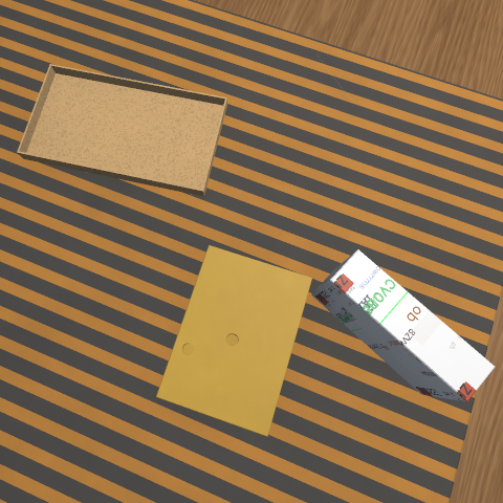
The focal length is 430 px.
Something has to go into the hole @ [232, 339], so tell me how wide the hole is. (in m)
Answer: 0.010
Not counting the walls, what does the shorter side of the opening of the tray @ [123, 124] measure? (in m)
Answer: 0.099
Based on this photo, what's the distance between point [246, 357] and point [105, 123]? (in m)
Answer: 0.274
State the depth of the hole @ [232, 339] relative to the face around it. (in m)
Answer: 0.009
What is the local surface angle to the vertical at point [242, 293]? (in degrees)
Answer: 90
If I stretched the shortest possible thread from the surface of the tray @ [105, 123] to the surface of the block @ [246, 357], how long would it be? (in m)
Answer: 0.062
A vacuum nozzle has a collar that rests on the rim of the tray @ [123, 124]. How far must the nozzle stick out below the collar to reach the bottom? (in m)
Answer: 0.012
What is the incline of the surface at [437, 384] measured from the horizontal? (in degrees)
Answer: 90
